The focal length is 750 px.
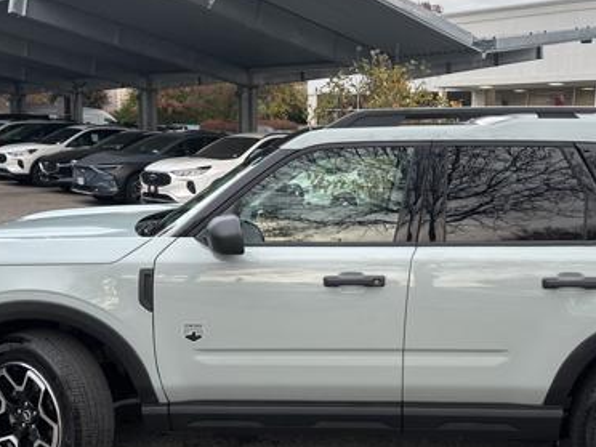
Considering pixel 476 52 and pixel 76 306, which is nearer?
pixel 76 306

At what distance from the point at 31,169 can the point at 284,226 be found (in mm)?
17529

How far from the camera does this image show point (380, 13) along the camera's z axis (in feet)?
51.1

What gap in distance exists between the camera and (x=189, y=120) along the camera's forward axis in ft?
208

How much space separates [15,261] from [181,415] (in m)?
1.03

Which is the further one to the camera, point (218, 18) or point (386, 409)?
point (218, 18)

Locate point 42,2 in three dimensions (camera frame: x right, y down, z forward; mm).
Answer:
(-6601, -5748, 20322)

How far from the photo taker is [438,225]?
11.0 feet

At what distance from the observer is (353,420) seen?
3.38 m

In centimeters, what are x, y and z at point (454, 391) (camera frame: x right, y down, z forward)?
(70, 75, 330)

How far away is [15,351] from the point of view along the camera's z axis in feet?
11.5

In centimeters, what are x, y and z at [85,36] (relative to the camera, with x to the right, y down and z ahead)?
(-591, -526, 2180)

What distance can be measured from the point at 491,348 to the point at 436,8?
31671 millimetres

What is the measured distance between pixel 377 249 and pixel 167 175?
9588mm

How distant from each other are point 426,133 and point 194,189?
8979mm

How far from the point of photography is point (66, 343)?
3539 mm

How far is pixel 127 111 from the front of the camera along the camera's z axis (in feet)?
203

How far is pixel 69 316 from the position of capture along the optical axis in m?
3.45

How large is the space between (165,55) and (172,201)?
39.8 feet

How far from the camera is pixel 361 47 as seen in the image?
1929 centimetres

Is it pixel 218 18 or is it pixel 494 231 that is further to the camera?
pixel 218 18
